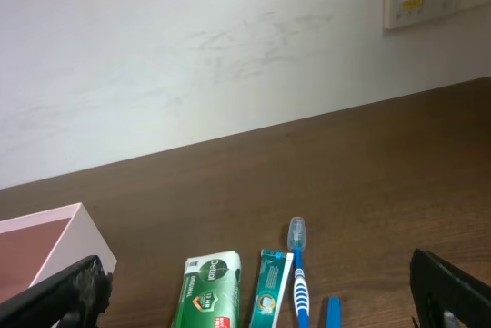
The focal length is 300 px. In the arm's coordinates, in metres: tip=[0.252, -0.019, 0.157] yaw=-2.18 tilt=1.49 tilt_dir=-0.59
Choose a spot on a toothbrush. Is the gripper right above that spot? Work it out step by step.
Toothbrush: pixel (297, 231)
Going straight down, the gripper lands: below the image
Offset right in the image ≈ 0.024 m
Offset up in the image ≈ 0.172 m
Image right, in the arm's axes = (cos(yaw), sin(yaw)) = (cos(-2.18), sin(-2.18)) = (-0.572, -0.820)
Image up, in the arm's axes = (-sin(yaw), cos(yaw)) = (0.820, -0.572)
Move = offset right × image right + offset up × image up = 0.024 × (-0.572, -0.820) + 0.172 × (0.820, -0.572) = (0.127, -0.118) m
Target = tip + move = (0.252, -0.019) + (0.127, -0.118) = (0.379, -0.137) m
Length of the move = √(0.127² + (-0.118)²) = 0.173 m
Lined up (within 0.02 m)? 0.173 ≥ 0.02, so no
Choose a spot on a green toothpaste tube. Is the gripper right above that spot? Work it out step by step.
Green toothpaste tube: pixel (275, 263)
Going straight down, the gripper lands: below the image
Offset right in the image ≈ -0.003 m
Offset up in the image ≈ 0.142 m
Image right, in the arm's axes = (cos(yaw), sin(yaw)) = (cos(-2.18), sin(-2.18)) = (-0.572, -0.820)
Image up, in the arm's axes = (-sin(yaw), cos(yaw)) = (0.820, -0.572)
Move = offset right × image right + offset up × image up = -0.003 × (-0.572, -0.820) + 0.142 × (0.820, -0.572) = (0.118, -0.079) m
Target = tip + move = (0.252, -0.019) + (0.118, -0.079) = (0.370, -0.098) m
Length of the move = √(0.118² + (-0.079)²) = 0.142 m
Lined up (within 0.02 m)? 0.142 ≥ 0.02, so no
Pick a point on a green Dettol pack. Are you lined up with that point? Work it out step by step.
Green Dettol pack: pixel (208, 306)
Going straight down, the gripper lands: below the image
Offset right in the image ≈ -0.061 m
Offset up in the image ≈ 0.089 m
Image right, in the arm's axes = (cos(yaw), sin(yaw)) = (cos(-2.18), sin(-2.18)) = (-0.572, -0.820)
Image up, in the arm's axes = (-sin(yaw), cos(yaw)) = (0.820, -0.572)
Move = offset right × image right + offset up × image up = -0.061 × (-0.572, -0.820) + 0.089 × (0.820, -0.572) = (0.108, -0.001) m
Target = tip + move = (0.252, -0.019) + (0.108, -0.001) = (0.360, -0.020) m
Length of the move = √(0.108² + (-0.001)²) = 0.108 m
Lined up (within 0.02 m)? 0.108 ≥ 0.02, so no
